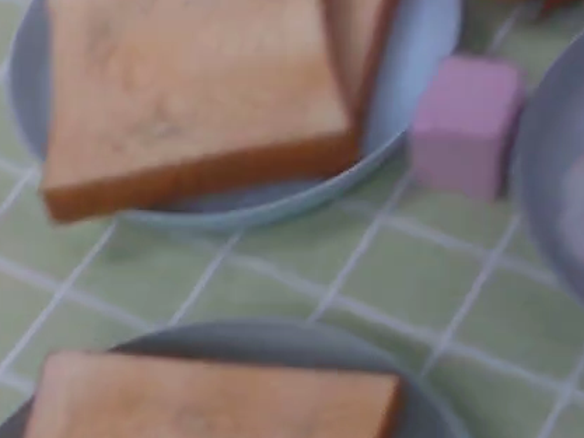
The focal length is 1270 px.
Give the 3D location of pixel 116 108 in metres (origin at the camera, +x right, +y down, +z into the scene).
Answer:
(-0.066, -0.042, 0.491)

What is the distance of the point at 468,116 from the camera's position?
45.9cm

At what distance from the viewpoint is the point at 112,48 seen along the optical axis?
512mm

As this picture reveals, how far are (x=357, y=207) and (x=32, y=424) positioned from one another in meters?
0.154

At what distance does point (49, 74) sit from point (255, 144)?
0.416 ft

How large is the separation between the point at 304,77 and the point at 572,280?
12.7cm

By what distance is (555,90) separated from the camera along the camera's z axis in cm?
48.3

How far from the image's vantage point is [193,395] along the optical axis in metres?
0.399

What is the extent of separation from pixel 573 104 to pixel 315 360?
14.7 cm

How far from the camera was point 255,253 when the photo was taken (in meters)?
0.484

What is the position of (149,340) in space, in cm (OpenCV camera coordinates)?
(-5.0, 4.3, 44.4)

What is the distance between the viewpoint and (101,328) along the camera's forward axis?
47.6 centimetres

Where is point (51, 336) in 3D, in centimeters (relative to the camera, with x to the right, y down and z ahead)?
(-8.9, 4.4, 47.7)

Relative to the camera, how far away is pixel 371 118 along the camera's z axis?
1.654 ft

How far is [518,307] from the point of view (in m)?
0.448

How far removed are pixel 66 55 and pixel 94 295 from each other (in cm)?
9.9

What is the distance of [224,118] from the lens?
0.477 m
